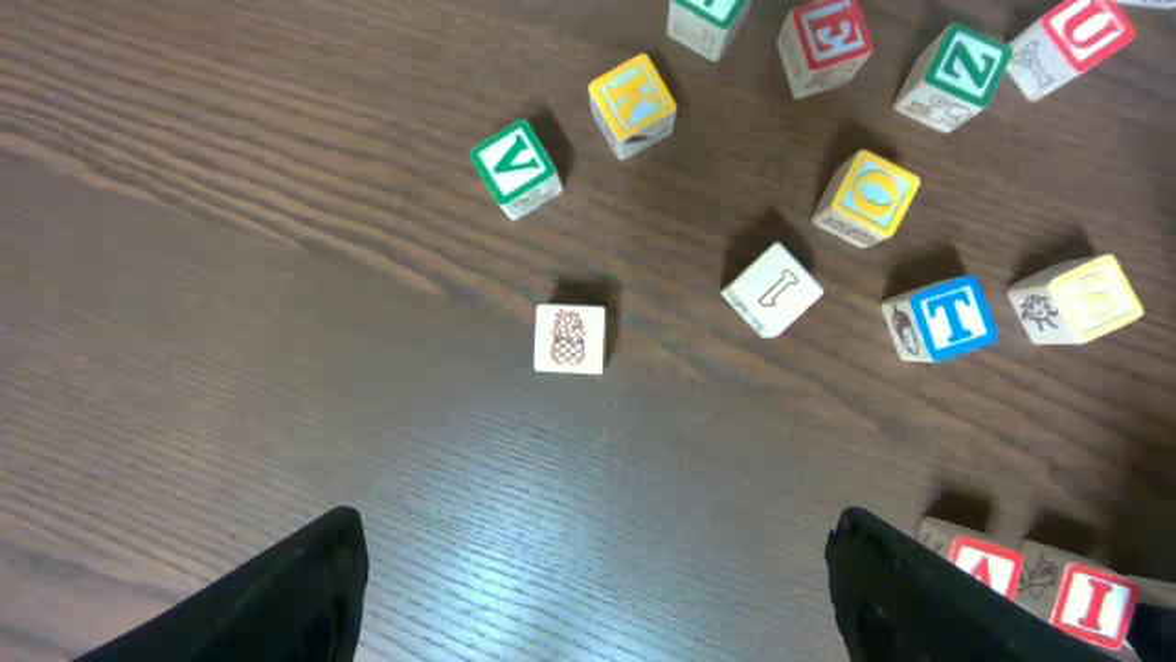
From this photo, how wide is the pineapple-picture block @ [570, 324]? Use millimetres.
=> 31 mm
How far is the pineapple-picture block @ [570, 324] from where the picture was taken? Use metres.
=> Roughly 0.263 m from the viewpoint.
